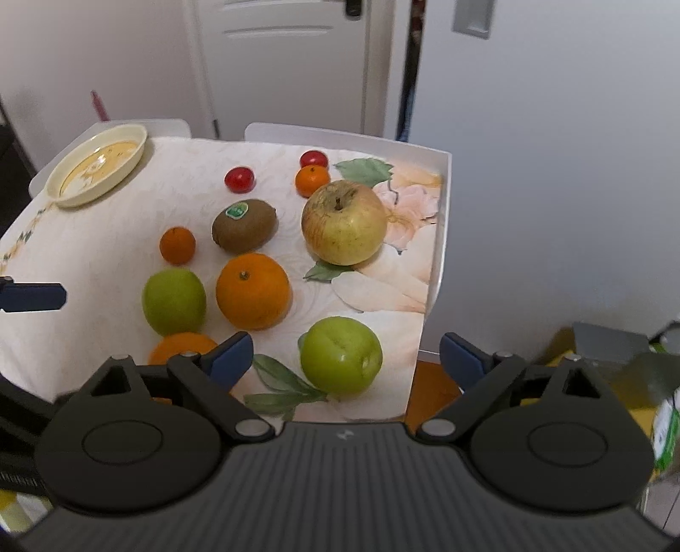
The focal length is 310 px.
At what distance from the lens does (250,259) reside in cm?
23.3

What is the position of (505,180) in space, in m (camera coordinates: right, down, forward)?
(0.247, -0.121, 0.429)

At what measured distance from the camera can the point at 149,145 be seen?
1.407 ft

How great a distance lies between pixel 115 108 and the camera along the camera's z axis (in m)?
0.86

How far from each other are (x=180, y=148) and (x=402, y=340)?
0.41m

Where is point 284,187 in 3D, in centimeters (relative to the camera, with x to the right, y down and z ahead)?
(-6.9, -8.4, 35.7)

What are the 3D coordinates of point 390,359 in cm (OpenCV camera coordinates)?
(3.4, 7.3, 22.5)

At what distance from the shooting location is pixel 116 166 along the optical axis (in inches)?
15.38

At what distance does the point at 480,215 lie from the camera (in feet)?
1.62

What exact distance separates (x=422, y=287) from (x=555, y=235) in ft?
1.24

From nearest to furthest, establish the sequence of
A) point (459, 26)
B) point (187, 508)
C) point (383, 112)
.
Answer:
point (187, 508)
point (459, 26)
point (383, 112)

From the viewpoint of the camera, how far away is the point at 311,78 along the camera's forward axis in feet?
3.76

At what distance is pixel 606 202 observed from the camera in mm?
385

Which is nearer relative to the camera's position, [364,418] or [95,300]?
[364,418]

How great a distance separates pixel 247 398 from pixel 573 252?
0.59m

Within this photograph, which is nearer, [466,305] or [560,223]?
[560,223]

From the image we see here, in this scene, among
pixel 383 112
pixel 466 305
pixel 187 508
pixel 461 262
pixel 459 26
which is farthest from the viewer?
pixel 383 112

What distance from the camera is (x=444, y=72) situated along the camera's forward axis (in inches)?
13.23

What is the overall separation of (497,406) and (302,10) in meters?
1.31

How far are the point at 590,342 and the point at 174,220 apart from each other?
2.736 ft

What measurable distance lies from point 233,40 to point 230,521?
1490 mm

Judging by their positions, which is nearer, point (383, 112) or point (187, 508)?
point (187, 508)

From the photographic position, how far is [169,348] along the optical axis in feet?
0.59
